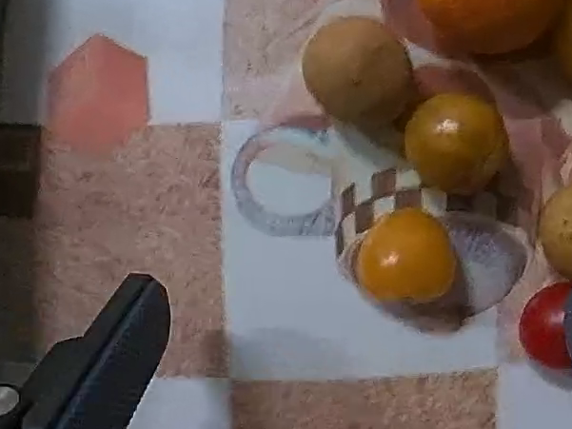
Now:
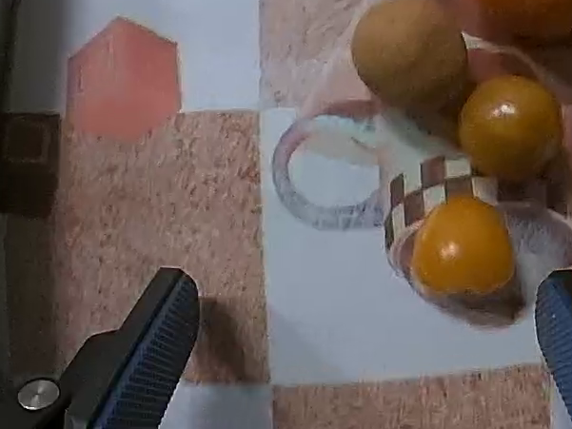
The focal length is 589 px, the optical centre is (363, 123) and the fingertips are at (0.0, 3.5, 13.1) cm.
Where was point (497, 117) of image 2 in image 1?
[438, 133]
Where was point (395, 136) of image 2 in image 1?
[347, 148]
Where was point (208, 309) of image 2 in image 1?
[174, 307]
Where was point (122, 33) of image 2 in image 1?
[98, 49]
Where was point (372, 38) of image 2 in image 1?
[319, 58]
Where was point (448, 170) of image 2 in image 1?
[398, 181]
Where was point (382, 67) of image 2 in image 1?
[328, 85]
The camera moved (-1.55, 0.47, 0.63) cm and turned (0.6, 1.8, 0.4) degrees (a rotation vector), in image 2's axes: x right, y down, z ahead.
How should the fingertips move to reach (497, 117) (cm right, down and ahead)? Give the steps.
Same point in image 1: (438, 133)
Lens distortion: small
Without the rotation = (438, 133) rotated by (-0.6, -1.8, -0.4) degrees = (419, 139)
Parallax in x = 419 − 497 = -78 px
Pixels from centre = 419 − 363 = 56 px
Depth = (focal length × move right − pixels from centre × move ahead) ÷ parallax = (589 × (-1.55) − 56 × 0.63) ÷ (-78) = (-912.95 − 35.28) ÷ (-78) = -948.23 ÷ (-78) = 12.2 cm
Right of the camera = (x − centre x) × depth ÷ focal length = (497 − 363) × 12.2 ÷ 589 = 2.8 cm
Down from the camera = (y − centre y) × depth ÷ focal length = (117 − 123) × 12.2 ÷ 589 = -0.1 cm
From the fingertips = (right, down, depth) − fingertips = (2.8, -0.1, 12.2) − (0.0, 3.5, 13.1) = (2.8, -3.6, -0.9) cm
If I closed now, would that point be between the fingertips? no
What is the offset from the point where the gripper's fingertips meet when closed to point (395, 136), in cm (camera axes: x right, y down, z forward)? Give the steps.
Same point in image 1: (347, 148)
Lens distortion: small
Without the rotation = (347, 148) rotated by (-0.6, -1.8, -0.4) degrees = (329, 154)
Parallax in x = 329 − 395 = -66 px
Pixels from centre = 329 − 363 = -34 px
Depth = (focal length × move right − pixels from centre × move ahead) ÷ parallax = (589 × (-1.55) − (-34) × 0.63) ÷ (-66) = (-912.95 − (-21.42)) ÷ (-66) = -891.53 ÷ (-66) = 13.5 cm
Right of the camera = (x − centre x) × depth ÷ focal length = (395 − 363) × 13.5 ÷ 589 = 0.7 cm
Down from the camera = (y − centre y) × depth ÷ focal length = (136 − 123) × 13.5 ÷ 589 = 0.3 cm
From the fingertips = (right, down, depth) − fingertips = (0.7, 0.3, 13.5) − (0.0, 3.5, 13.1) = (0.7, -3.2, 0.4) cm
If I closed now, would that point be between the fingertips? no
